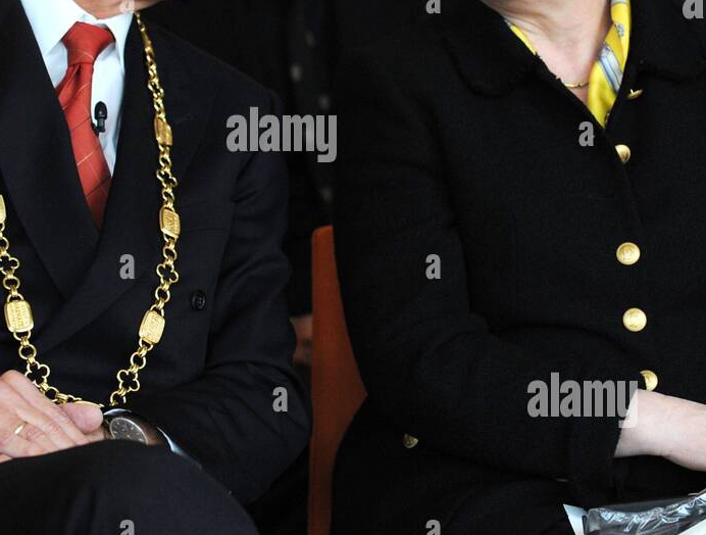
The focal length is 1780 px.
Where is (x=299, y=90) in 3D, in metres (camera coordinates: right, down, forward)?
(-0.11, -0.37, 3.65)

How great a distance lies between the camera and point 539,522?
2439 millimetres

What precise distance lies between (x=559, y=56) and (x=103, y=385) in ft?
2.81

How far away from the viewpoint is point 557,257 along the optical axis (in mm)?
2561

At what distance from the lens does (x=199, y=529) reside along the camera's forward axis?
1996 mm

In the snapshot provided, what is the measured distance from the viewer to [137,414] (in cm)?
245

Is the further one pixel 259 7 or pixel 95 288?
pixel 259 7

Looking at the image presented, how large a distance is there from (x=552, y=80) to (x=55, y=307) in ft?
2.61

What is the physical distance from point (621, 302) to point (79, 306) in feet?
2.54

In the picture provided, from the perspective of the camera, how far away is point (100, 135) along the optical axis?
8.68 ft

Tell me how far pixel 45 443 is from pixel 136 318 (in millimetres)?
323

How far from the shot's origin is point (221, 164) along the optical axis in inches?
105

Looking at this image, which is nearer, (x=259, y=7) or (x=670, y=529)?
(x=670, y=529)

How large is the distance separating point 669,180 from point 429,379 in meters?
0.48

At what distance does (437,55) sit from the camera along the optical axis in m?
2.66

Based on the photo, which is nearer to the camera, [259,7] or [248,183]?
[248,183]

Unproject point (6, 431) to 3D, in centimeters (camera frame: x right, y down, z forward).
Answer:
(-44, 21, 224)

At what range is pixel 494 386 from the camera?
2.46m

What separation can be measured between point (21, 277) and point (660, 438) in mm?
906

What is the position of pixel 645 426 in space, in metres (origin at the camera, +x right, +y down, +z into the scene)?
(0.39, 0.21, 2.43)

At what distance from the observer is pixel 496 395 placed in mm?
2457
